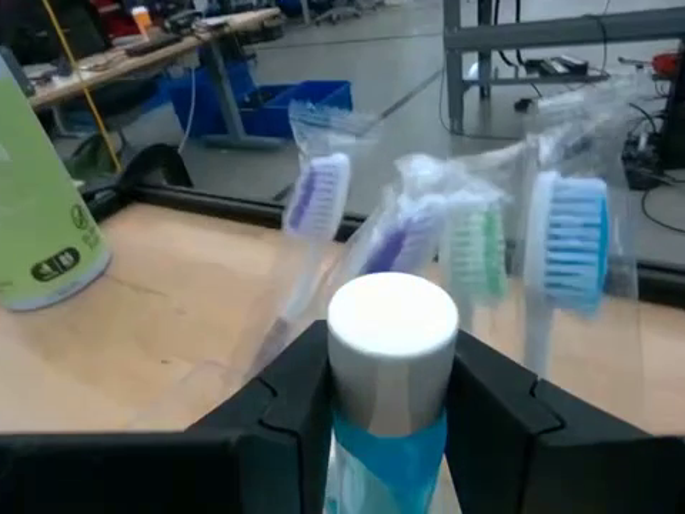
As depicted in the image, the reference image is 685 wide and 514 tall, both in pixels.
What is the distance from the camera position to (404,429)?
8.3 cm

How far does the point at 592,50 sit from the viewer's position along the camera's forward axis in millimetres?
2441

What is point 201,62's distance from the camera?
2.803 m

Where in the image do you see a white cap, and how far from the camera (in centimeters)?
[393, 331], 7.9 centimeters

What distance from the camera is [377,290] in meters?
0.088

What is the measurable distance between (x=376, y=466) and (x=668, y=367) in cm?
23.3

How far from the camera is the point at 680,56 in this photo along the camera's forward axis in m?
1.827

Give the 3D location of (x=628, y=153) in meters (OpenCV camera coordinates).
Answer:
(1.269, -0.459, 2.055)

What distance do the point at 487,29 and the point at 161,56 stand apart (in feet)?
5.220

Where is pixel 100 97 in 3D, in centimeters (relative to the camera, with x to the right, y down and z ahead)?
(-127.8, -83.9, 239.5)

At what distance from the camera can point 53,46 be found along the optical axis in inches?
87.59

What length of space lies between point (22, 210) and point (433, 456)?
0.392 meters

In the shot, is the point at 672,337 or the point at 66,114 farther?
the point at 66,114

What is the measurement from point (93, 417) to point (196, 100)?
314.9 cm

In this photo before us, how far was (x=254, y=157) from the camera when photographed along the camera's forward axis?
9.451 feet

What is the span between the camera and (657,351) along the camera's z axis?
257mm

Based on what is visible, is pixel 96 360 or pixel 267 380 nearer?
pixel 267 380

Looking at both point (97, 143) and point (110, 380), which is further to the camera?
point (97, 143)
